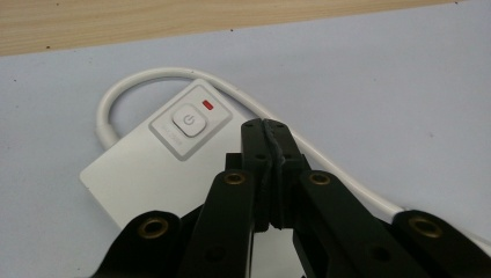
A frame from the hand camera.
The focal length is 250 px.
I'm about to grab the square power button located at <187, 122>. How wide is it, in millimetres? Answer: 18 millimetres
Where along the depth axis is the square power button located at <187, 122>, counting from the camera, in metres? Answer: 0.135 metres
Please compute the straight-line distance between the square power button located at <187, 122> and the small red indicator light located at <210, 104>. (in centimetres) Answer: 1.6 centimetres
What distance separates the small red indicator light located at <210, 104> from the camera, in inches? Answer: 5.5 inches
